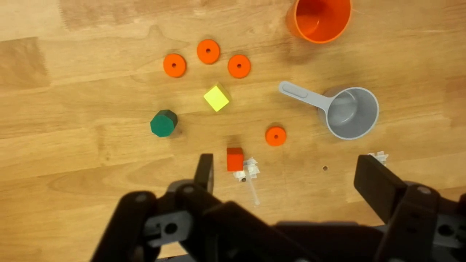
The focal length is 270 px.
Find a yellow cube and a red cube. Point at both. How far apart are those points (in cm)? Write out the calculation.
Yellow cube: at (217, 98), depth ≈ 43.4 cm
Red cube: at (235, 161), depth ≈ 46.2 cm
Offset in the image plane ≈ 10.9 cm
Depth offset = 46.2 - 43.4 = 2.8 cm
Total distance = √(offset in the image plane² + depth offset²) = √(10.9² + 2.8²) = 11.3 cm
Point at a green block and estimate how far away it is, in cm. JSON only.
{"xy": [163, 124], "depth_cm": 43.2}
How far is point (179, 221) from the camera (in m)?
0.114
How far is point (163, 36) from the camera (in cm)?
42.8
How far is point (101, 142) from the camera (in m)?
0.473
